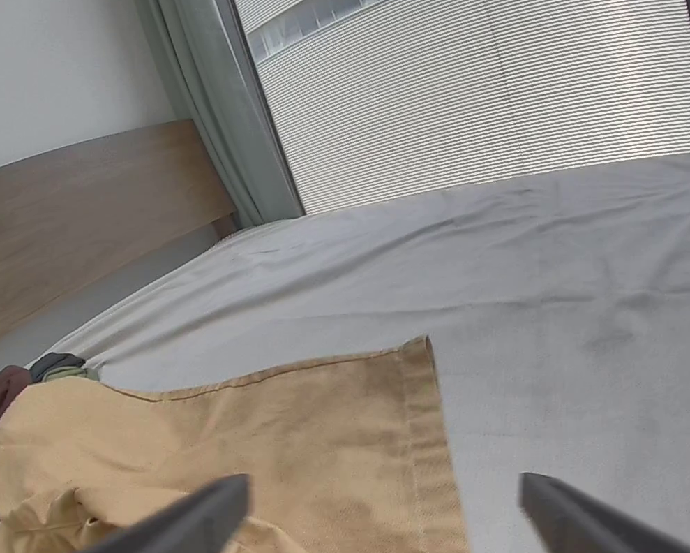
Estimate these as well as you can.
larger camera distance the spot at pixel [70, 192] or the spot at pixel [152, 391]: the spot at pixel [70, 192]
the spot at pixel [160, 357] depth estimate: 483 millimetres
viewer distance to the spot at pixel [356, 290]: 459 millimetres
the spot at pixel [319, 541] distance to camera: 158 millimetres
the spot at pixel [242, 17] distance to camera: 1160 millimetres
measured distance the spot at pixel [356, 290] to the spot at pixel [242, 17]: 1263 millimetres
